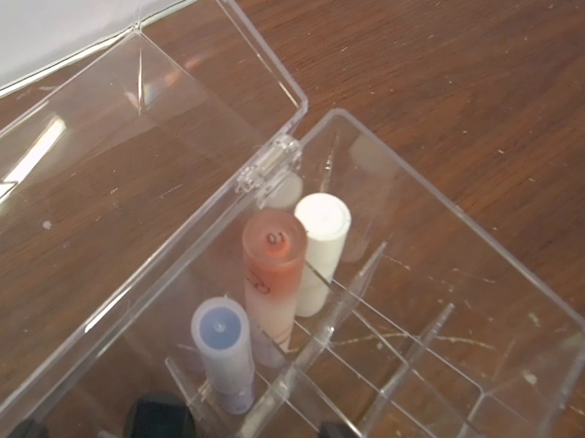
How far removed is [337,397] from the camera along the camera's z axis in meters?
0.191

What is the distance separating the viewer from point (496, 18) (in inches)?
13.44

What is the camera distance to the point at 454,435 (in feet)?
0.632

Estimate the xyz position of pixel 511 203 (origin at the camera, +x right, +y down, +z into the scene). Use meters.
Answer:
(0.108, -0.009, 0.257)

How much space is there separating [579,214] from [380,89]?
0.120 meters

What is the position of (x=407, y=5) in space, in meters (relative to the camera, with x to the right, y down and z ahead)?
(0.082, -0.154, 0.346)

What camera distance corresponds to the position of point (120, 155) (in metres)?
0.255

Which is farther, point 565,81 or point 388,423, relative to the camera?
point 565,81

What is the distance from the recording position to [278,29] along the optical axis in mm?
326

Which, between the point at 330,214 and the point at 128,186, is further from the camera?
the point at 128,186

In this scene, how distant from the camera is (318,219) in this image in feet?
0.494

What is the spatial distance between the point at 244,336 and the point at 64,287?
0.463 feet

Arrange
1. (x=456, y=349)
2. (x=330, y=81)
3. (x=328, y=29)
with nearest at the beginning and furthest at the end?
(x=456, y=349)
(x=330, y=81)
(x=328, y=29)

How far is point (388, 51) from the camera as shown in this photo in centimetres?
31.6

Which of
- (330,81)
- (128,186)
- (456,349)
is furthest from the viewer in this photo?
(330,81)

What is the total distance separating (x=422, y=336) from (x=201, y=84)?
7.86 inches

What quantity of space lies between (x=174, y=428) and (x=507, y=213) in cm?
20.7

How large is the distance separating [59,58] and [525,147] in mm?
329

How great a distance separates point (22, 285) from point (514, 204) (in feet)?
0.884

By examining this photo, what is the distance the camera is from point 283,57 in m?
0.309

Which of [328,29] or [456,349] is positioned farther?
[328,29]

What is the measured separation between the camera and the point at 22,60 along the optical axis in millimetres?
300

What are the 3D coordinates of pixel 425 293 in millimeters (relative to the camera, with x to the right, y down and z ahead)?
(58, 33, 224)
